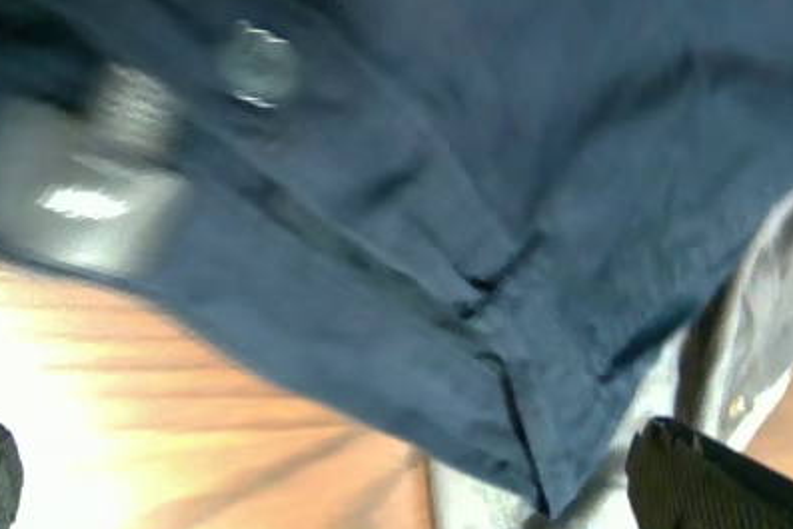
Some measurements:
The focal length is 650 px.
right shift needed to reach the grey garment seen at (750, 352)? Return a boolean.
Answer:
True
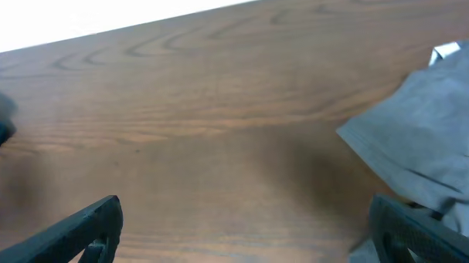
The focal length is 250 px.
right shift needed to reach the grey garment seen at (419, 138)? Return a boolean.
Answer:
True
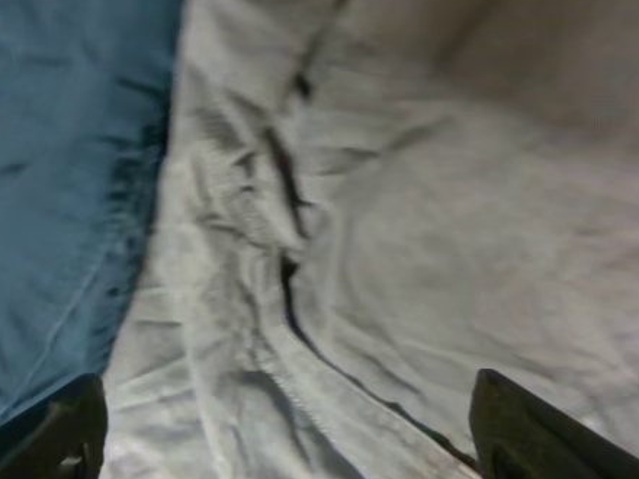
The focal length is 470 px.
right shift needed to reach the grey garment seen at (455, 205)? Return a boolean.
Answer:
True
